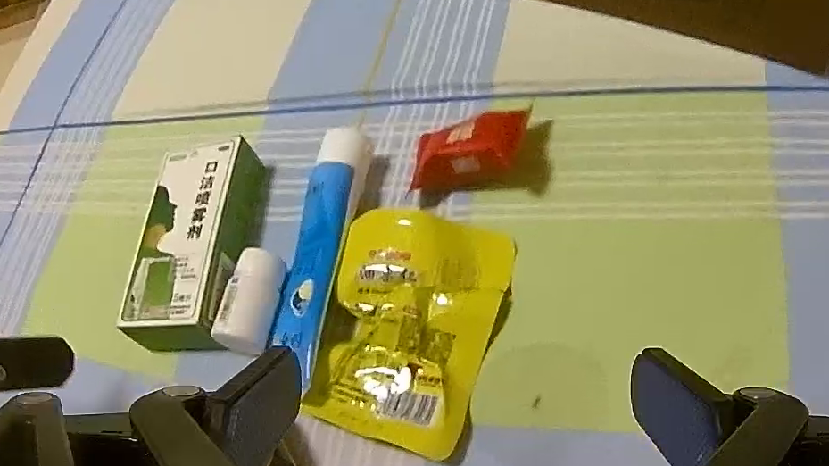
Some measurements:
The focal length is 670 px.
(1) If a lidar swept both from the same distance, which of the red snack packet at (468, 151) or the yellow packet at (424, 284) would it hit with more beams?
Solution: The yellow packet.
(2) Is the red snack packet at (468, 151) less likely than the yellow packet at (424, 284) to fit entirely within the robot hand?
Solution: No.
